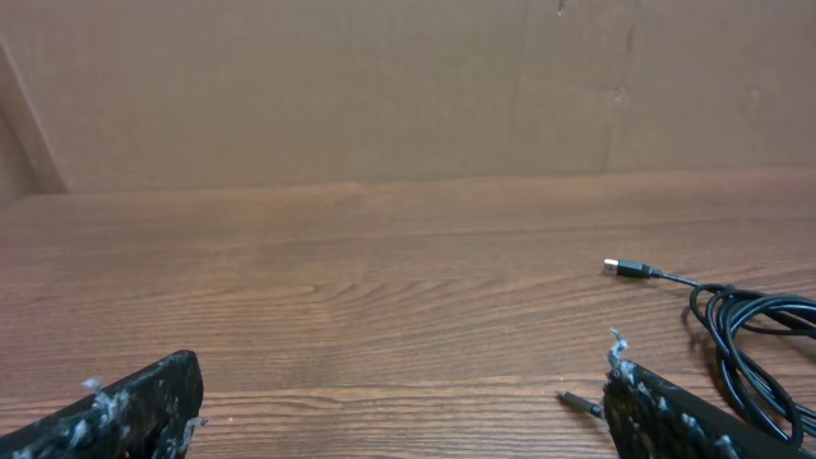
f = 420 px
**Question:** What's the along-axis gap between the gripper tips and the coil seen at (752,333)? A rough figure will do. Reply in plain English.
**Answer:** Approximately 19 cm.

**Question:** L/R offset to the coil seen at (752,333) from the tips? A rough figure will do. Reply in plain English.
**Answer:** Roughly 28 cm to the right for the coil seen at (752,333).

